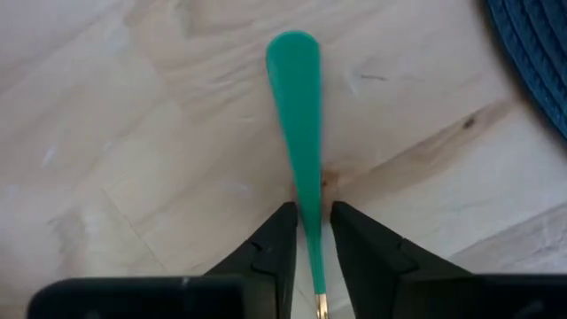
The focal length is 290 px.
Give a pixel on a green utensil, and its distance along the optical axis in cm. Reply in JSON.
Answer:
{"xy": [295, 105], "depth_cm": 9.5}

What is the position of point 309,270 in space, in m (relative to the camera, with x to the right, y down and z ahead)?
(0.009, 0.043, 0.114)

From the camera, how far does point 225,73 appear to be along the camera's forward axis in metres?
0.101

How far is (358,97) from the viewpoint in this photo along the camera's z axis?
10.1 cm

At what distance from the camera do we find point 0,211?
12.3 cm

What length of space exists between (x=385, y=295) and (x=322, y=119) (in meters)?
0.058

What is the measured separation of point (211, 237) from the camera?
0.399ft

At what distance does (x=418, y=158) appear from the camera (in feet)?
0.348

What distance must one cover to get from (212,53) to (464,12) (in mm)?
84

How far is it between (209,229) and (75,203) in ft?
0.190

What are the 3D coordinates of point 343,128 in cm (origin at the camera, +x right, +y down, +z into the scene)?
(2.1, -1.2, 10.4)

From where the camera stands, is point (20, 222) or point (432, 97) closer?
point (432, 97)

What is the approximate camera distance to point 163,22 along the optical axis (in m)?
0.096

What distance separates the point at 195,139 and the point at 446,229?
0.105m

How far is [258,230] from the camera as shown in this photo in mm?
81

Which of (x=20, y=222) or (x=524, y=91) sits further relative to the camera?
(x=20, y=222)

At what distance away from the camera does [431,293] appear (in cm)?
4.7

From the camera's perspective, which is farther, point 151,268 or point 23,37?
point 151,268
